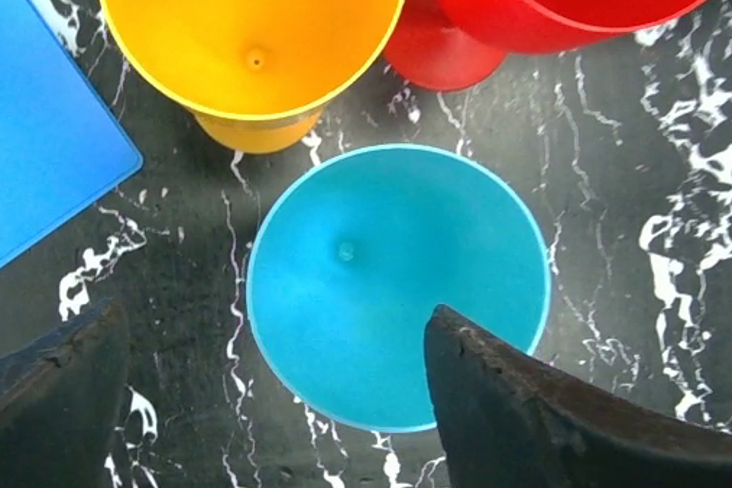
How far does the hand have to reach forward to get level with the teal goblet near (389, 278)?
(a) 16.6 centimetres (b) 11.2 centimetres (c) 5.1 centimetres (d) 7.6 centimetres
(d) 7.6 centimetres
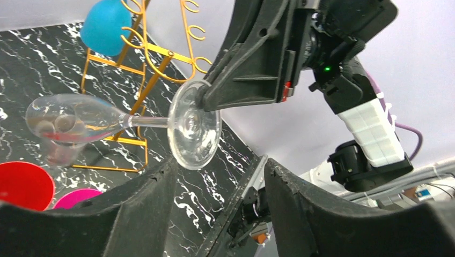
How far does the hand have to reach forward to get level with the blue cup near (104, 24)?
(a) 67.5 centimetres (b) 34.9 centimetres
(b) 34.9 centimetres
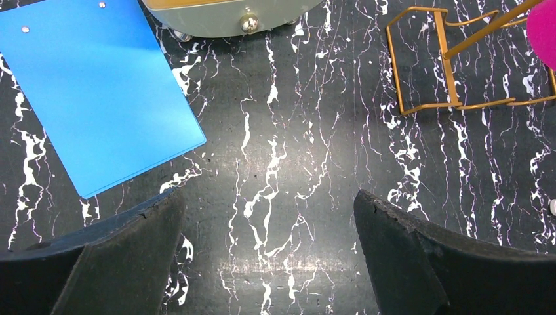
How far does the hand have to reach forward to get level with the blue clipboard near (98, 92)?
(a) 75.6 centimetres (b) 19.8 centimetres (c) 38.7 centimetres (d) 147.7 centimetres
(b) 19.8 centimetres
